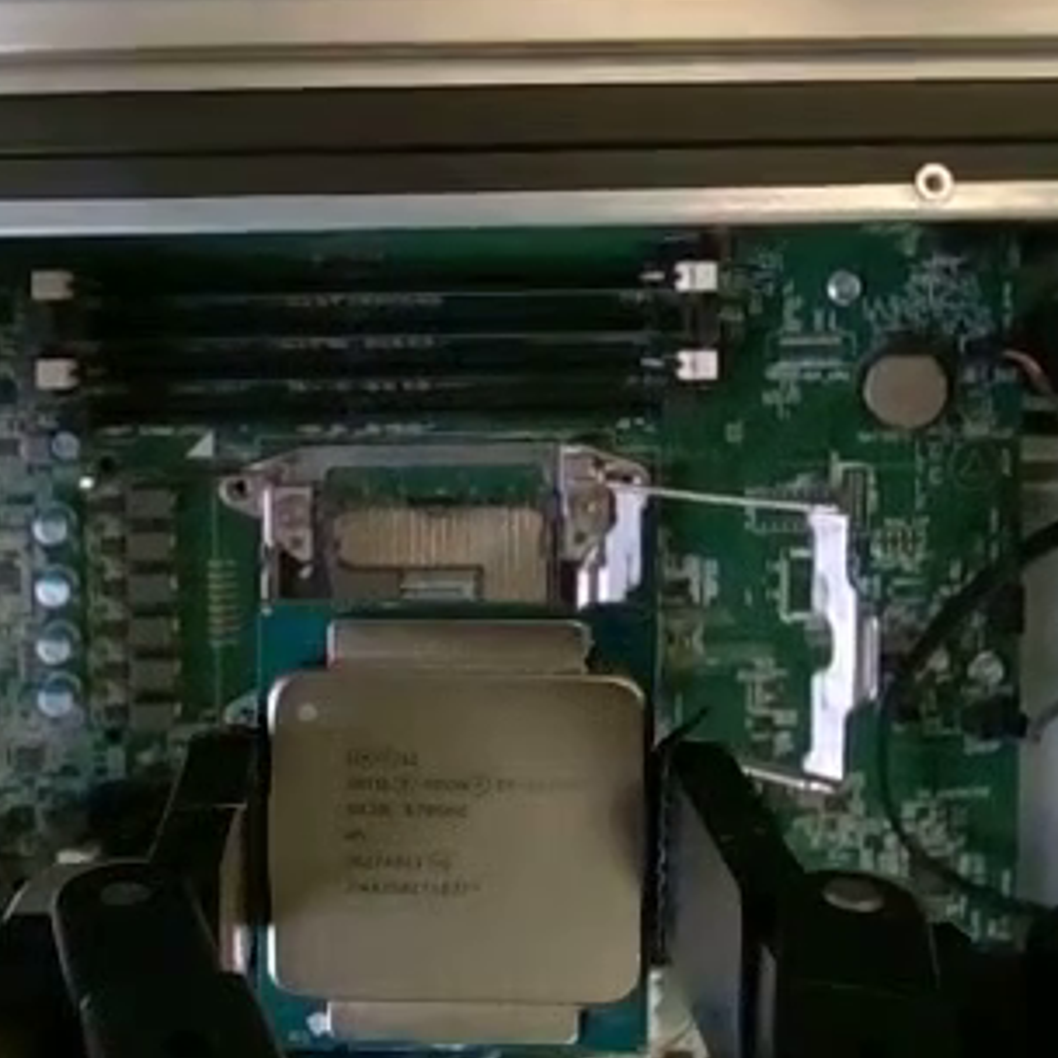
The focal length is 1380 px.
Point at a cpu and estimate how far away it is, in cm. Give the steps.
Pixel: (454, 823)
Edges: (455, 621), (455, 1024)
Span in pixels = 1024 - 621 = 403 px
True span ~ 4.0 cm
Depth = focal length * true span / span in pixels = 1380 * 4.0 / 403 = 13.7 cm
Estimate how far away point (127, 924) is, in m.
0.097
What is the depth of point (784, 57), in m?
0.351
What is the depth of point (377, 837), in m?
0.140
